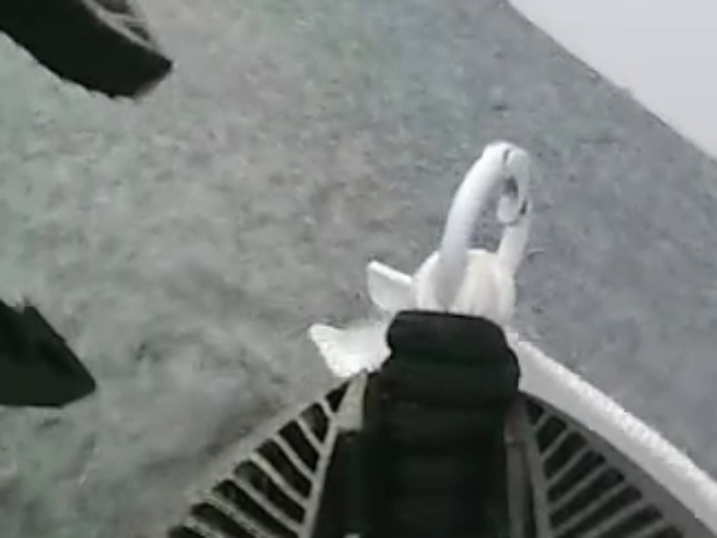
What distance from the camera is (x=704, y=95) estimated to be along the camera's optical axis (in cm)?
58.7

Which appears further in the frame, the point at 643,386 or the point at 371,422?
the point at 643,386

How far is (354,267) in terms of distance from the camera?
0.433 metres

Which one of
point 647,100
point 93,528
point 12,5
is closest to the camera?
point 12,5

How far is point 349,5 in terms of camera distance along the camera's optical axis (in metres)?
0.589

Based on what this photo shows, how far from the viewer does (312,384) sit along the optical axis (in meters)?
0.381

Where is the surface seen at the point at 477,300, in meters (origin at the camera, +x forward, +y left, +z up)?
(0.140, -0.017, -0.005)

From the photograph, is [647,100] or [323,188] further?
[647,100]

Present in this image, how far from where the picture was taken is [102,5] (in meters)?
0.149

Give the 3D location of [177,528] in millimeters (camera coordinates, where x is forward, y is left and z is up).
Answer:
(101, 17, -25)

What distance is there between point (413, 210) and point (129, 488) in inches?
7.71

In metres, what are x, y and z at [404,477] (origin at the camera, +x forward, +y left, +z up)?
(0.118, -0.005, -0.024)

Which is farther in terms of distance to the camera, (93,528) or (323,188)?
(323,188)

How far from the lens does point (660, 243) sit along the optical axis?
1.700 ft

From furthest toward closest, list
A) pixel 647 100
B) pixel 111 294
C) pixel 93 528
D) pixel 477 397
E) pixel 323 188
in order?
pixel 647 100 → pixel 323 188 → pixel 111 294 → pixel 93 528 → pixel 477 397

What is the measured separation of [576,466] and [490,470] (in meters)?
0.013

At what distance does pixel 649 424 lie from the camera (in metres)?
0.424

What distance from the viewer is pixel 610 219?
0.521 metres

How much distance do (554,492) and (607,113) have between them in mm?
519

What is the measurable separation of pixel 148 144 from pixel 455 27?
0.792 feet

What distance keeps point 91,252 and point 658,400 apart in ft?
0.804

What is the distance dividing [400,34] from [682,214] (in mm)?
197

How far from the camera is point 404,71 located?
1.832 ft
